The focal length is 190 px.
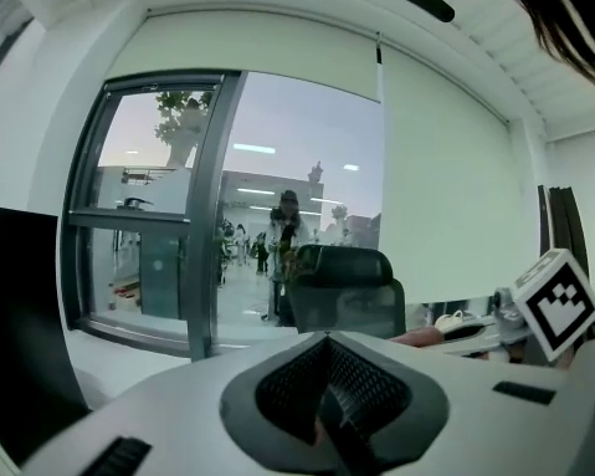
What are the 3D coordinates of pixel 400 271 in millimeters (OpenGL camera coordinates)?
(561, -186, -921)

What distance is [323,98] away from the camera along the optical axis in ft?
3.03

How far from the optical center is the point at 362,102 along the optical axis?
939 millimetres

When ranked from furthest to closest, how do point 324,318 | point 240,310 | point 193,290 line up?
1. point 240,310
2. point 193,290
3. point 324,318

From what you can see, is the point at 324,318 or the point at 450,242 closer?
the point at 324,318

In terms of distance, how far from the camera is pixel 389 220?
3.023 feet

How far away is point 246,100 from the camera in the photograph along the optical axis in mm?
906

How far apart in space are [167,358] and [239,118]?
4.312 ft

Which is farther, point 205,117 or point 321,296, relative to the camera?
point 205,117

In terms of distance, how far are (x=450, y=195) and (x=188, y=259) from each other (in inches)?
61.82

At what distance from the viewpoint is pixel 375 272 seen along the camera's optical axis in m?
0.78

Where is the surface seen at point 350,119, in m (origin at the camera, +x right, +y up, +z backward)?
(0.286, 0.678, -0.939)

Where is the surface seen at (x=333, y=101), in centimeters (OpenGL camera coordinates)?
(18.4, 78.8, -92.8)

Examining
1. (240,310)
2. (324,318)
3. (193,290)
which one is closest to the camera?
(324,318)

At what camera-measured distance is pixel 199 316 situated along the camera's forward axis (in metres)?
0.83

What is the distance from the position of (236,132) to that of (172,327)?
1.13 meters

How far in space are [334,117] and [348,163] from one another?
0.28 metres

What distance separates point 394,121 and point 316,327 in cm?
121.1

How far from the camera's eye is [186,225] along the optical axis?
33.58 inches

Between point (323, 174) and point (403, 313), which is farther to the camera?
point (323, 174)

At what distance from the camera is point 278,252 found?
3.138ft

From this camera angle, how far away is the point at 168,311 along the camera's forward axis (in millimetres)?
935

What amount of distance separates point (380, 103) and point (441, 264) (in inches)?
42.72
